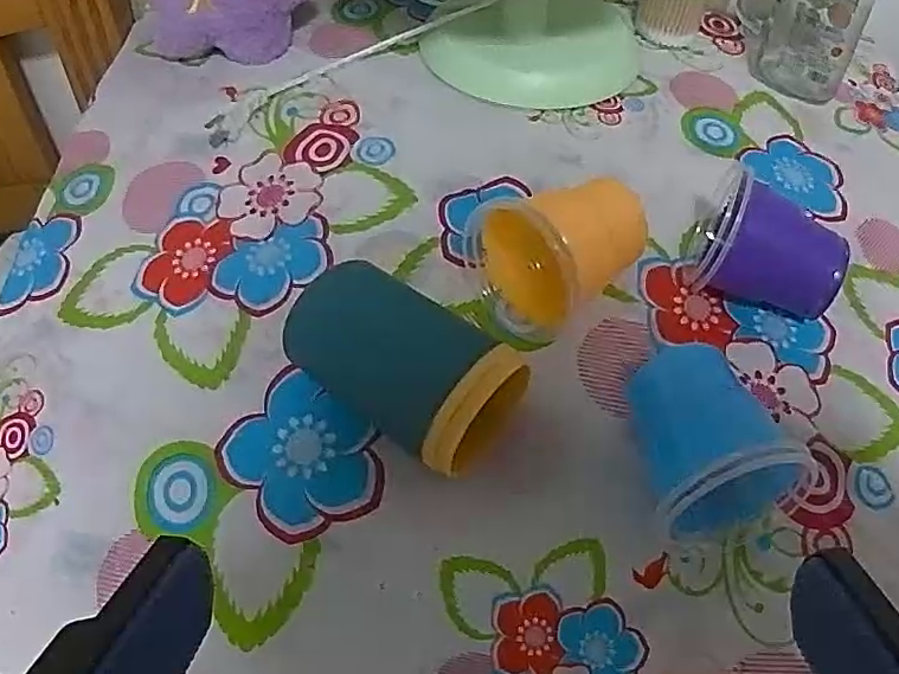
Measured across, the orange cup near (547, 251) comes to 60 millimeters.
The breadth of the blue cup near (718, 460) is about 60 millimeters.
The length of the orange cup near (547, 251) is about 94 millimeters.
Of the blue cup near (718, 460) and the orange cup near (547, 251), nearest the camera position is the blue cup.
